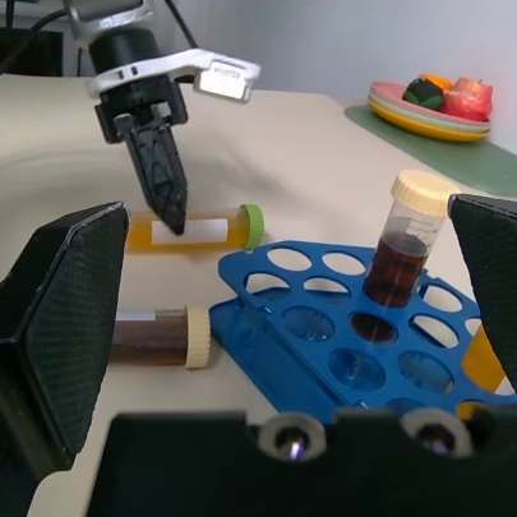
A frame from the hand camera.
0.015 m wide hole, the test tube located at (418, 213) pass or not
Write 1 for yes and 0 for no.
0
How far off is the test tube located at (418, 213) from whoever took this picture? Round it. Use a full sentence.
The distance from the camera to the test tube located at (418, 213) is 10 in.
